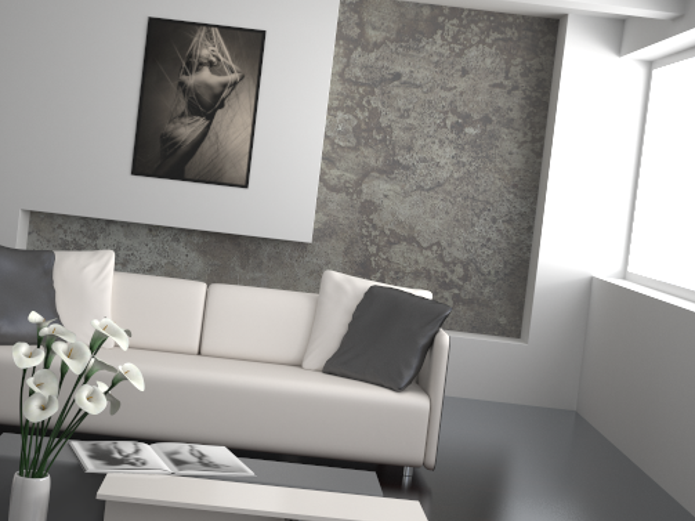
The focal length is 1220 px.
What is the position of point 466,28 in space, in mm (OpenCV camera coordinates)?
(777, -1521, 7935)

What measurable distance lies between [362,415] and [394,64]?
323 centimetres

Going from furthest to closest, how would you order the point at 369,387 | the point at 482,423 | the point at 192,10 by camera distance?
the point at 192,10 → the point at 482,423 → the point at 369,387

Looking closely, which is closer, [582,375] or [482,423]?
[482,423]

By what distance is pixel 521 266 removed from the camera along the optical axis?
805 centimetres

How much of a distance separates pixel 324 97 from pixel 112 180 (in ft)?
4.71

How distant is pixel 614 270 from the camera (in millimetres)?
7786

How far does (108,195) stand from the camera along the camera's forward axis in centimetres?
767

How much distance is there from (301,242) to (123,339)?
4452 millimetres

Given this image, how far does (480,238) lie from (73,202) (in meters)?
2.64

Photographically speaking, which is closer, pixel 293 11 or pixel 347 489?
pixel 347 489

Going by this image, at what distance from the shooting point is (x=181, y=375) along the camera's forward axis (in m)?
5.32

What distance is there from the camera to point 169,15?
7.60 metres

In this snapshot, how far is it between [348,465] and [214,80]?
119 inches

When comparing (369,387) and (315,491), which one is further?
(369,387)

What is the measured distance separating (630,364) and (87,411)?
158 inches

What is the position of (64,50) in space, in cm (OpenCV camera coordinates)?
(-179, -132, 760)

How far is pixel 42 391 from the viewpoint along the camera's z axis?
3431mm

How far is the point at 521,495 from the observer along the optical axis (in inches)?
213

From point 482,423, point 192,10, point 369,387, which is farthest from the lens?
point 192,10

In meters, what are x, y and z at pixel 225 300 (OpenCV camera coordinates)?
(-0.59, 0.19, 5.94)

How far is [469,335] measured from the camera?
26.0 feet

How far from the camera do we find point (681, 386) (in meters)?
5.78
